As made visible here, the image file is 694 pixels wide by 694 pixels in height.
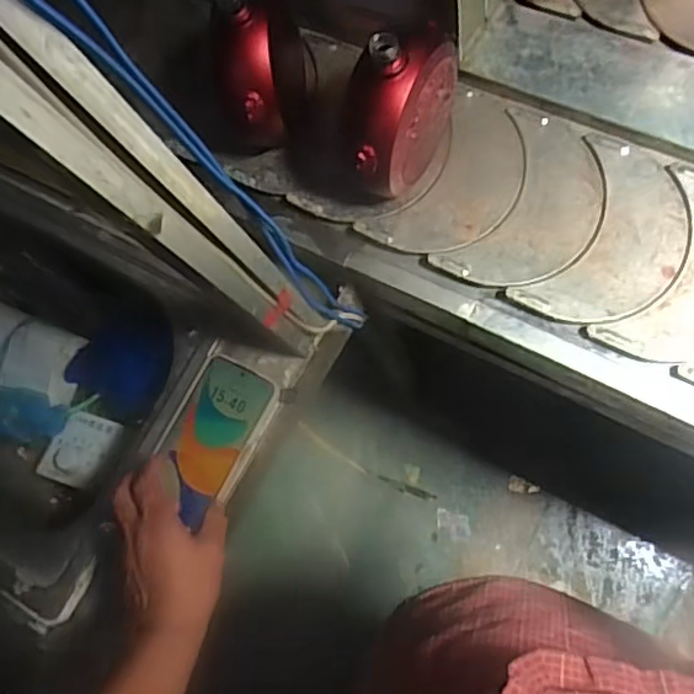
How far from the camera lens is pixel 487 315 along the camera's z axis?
59.1cm

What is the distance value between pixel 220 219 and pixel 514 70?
1.225 ft

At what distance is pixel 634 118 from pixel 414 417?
754mm

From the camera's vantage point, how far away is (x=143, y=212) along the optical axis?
341mm

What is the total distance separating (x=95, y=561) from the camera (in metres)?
0.641

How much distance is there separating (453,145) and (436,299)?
157mm

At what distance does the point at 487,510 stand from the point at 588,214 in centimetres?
73.5

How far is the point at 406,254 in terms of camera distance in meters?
0.638

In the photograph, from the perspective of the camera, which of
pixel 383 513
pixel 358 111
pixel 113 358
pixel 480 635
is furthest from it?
pixel 383 513

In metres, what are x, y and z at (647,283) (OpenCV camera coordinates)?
(0.257, -0.054, 0.586)

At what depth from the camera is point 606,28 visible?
25.53 inches

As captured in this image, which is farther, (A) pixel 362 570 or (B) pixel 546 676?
(A) pixel 362 570

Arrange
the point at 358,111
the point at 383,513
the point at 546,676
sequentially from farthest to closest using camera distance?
the point at 383,513
the point at 358,111
the point at 546,676

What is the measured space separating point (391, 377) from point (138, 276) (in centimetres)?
63.2

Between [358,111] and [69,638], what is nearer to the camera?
[358,111]

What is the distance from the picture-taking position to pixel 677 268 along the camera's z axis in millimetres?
584

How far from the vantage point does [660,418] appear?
56.8 cm

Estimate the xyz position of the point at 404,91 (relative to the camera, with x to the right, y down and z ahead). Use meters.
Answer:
(0.044, -0.196, 0.527)

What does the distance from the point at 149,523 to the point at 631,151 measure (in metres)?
0.516

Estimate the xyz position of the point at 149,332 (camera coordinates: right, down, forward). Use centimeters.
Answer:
(-21.7, -1.6, 75.3)

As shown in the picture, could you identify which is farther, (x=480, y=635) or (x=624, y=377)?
(x=624, y=377)

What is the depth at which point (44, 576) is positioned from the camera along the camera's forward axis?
2.145 ft

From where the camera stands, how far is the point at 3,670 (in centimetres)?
61.2
